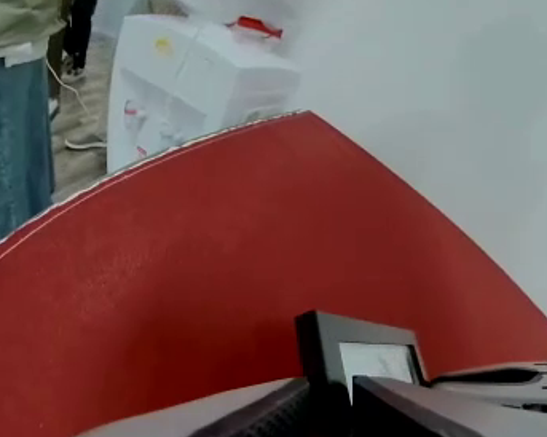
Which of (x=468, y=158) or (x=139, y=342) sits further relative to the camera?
(x=468, y=158)

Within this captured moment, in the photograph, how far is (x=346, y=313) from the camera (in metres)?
0.20

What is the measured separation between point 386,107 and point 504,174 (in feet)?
1.17

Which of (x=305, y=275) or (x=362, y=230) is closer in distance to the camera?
(x=305, y=275)

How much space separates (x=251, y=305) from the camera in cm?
17.8

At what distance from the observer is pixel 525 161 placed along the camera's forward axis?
1.344 ft

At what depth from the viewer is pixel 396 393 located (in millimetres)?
71

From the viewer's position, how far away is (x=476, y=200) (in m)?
0.51

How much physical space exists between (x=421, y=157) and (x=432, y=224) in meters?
0.19

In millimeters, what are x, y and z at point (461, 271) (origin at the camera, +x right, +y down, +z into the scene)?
(371, 97, 377)

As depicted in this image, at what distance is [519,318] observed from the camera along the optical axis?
360 mm

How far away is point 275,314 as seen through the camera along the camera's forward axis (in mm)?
180

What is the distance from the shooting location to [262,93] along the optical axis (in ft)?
1.55

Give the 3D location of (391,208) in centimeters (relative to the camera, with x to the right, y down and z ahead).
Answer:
(22.0, -2.5, 42.1)

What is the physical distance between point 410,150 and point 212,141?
0.49 metres

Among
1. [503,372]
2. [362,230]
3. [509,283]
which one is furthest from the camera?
[509,283]

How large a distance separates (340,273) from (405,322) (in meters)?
0.10

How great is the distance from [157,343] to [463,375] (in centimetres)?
23.0

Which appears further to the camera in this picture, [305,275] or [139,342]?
[305,275]

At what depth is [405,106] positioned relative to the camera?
519 millimetres

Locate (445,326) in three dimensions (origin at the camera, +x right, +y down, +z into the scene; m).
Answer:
(0.225, 0.139, 0.244)

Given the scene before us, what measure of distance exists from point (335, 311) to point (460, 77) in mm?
607

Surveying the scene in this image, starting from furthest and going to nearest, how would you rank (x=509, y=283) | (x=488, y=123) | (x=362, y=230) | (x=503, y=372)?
1. (x=509, y=283)
2. (x=488, y=123)
3. (x=362, y=230)
4. (x=503, y=372)
